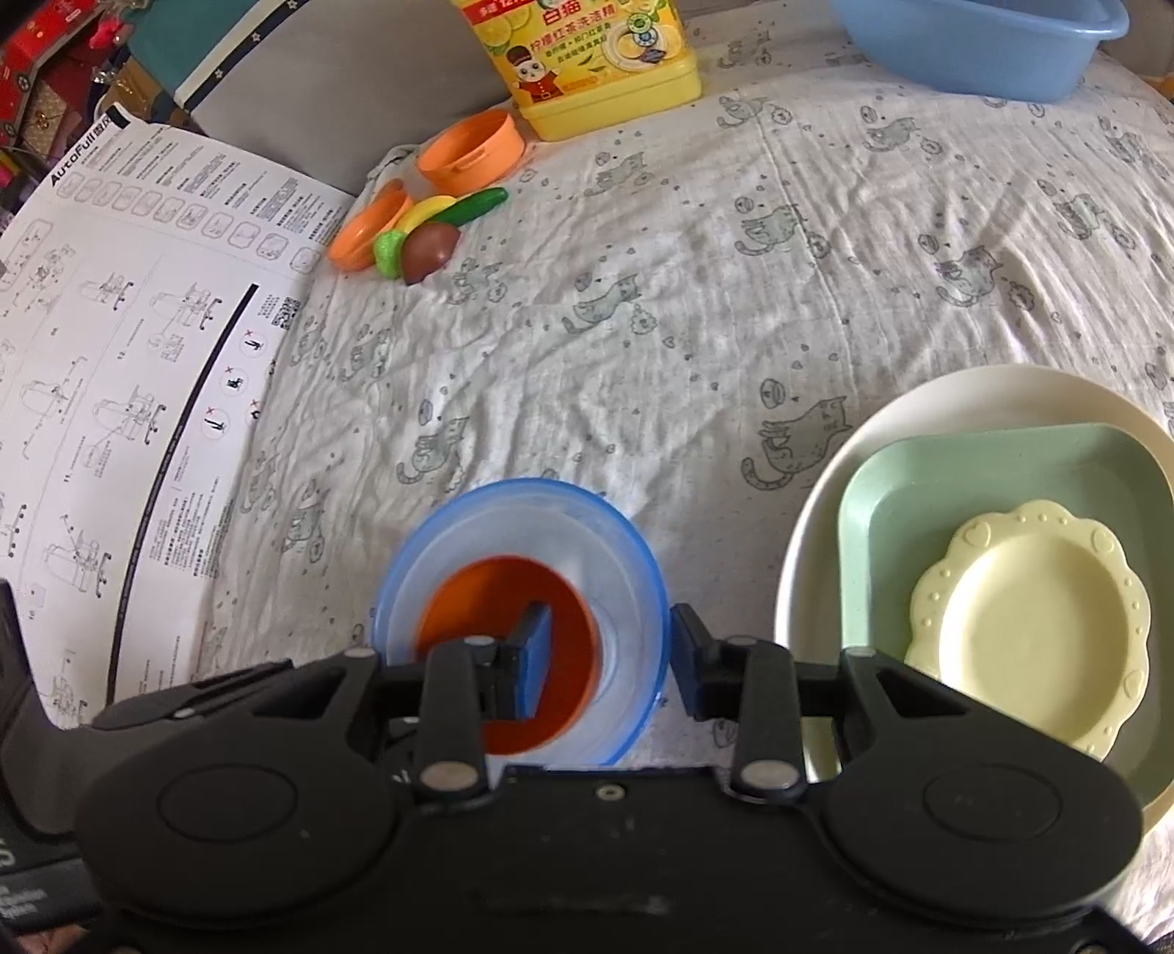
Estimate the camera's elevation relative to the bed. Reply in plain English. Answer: The camera is at 19.6cm.
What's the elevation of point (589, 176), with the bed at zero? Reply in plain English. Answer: Its height is 0.0cm.
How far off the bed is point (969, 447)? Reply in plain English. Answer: Its height is 1.7cm.
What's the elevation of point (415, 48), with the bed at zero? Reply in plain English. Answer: It's 10.8cm up.
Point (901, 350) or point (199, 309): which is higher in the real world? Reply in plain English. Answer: Point (199, 309) is higher.
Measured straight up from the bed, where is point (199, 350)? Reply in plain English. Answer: Its height is 4.9cm.
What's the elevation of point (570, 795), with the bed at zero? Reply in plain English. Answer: It's 13.9cm up.
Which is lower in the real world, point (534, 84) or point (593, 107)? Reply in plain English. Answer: Point (593, 107) is lower.
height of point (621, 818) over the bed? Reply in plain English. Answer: It's 13.9cm up.
